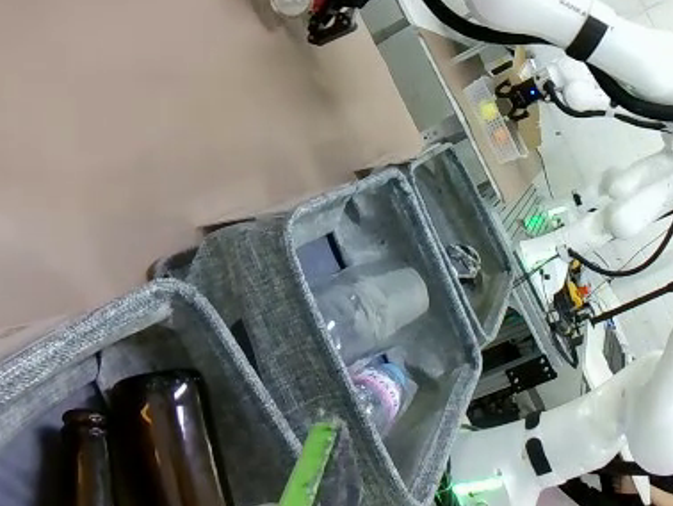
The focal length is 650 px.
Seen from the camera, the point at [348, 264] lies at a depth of 26 inches.
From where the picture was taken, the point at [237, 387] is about 14 inches away.
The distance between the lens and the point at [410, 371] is 26 inches.
